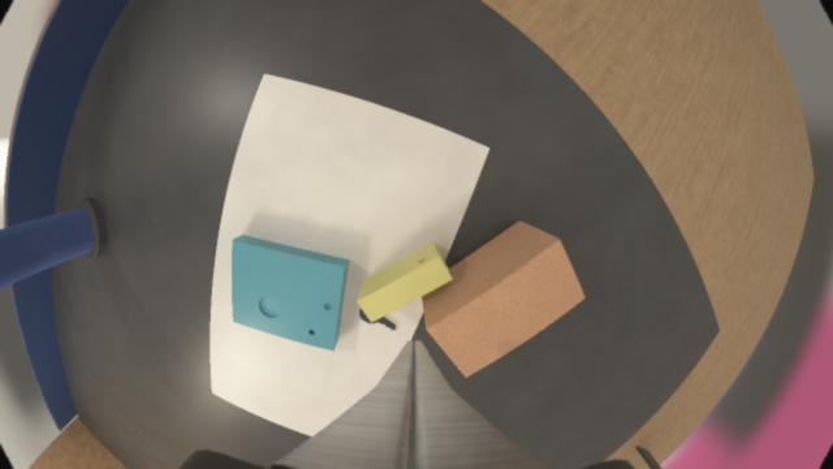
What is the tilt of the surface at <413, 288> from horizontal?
0°
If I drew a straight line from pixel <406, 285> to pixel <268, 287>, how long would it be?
129 millimeters
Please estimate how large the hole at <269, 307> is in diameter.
23 millimeters
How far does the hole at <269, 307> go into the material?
3 millimeters
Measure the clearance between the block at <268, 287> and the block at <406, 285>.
16 millimeters
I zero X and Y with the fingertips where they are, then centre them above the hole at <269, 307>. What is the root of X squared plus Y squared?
138 millimeters
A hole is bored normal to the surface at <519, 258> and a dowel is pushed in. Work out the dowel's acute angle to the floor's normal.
89°
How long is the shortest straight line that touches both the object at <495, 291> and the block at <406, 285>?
8 millimeters
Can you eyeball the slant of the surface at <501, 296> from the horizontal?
0°
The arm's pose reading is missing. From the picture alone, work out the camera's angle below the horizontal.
78°
